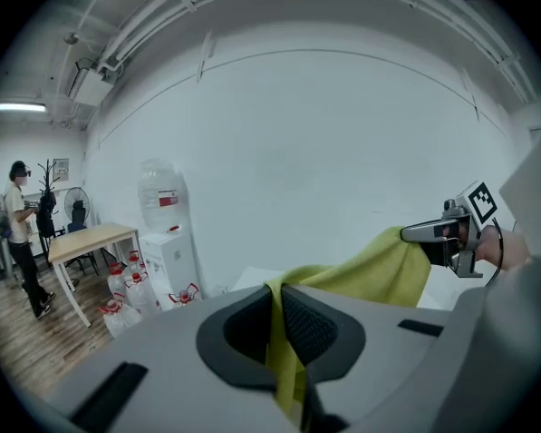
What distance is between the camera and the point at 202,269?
1015 mm

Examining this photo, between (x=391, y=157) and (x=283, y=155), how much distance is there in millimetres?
636

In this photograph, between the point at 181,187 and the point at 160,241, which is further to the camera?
the point at 181,187

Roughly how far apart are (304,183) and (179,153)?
0.944 metres

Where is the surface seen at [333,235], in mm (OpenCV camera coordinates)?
(366, 111, 753)

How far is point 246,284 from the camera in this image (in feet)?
1.804

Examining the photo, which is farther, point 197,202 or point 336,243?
point 197,202

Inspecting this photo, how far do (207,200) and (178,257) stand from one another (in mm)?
462

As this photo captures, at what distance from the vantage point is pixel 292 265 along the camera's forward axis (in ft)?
2.763

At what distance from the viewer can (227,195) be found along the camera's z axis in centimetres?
85.9

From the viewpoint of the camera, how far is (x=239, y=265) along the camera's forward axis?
3.048 ft

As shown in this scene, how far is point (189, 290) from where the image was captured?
773mm

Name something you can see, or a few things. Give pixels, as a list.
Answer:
- fabric [284,352]

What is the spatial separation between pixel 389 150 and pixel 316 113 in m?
0.469

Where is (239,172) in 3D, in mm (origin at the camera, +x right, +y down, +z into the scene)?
(-190, -275, 814)

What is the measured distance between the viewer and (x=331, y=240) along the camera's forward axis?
75.9cm

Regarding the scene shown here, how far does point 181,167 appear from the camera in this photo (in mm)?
903
